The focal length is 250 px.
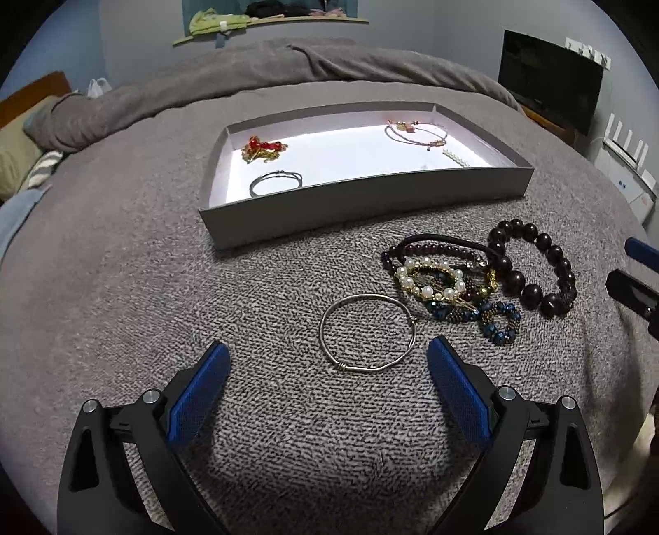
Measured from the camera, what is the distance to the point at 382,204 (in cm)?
16.6

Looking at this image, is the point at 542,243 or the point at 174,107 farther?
the point at 174,107

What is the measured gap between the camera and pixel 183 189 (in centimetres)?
22.4

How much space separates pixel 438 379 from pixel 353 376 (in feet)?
0.125

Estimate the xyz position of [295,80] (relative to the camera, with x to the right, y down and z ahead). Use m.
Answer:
(-0.090, -0.505, 0.527)

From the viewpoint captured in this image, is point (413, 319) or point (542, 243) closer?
point (413, 319)

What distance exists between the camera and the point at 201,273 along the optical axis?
0.154m

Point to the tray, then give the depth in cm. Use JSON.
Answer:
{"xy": [370, 202], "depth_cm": 16.2}

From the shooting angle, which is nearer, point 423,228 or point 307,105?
point 423,228

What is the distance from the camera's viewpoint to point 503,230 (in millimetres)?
153

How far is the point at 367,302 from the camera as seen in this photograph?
134mm

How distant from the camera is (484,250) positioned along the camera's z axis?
140 mm

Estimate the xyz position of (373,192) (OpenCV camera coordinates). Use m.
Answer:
(0.028, -0.051, 0.155)

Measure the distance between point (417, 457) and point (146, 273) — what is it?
7.99 inches

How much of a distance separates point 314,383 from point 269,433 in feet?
0.101

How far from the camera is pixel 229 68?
487 mm

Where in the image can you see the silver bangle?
(367, 332)

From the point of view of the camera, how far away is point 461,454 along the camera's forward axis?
76 millimetres

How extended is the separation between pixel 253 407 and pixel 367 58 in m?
0.797
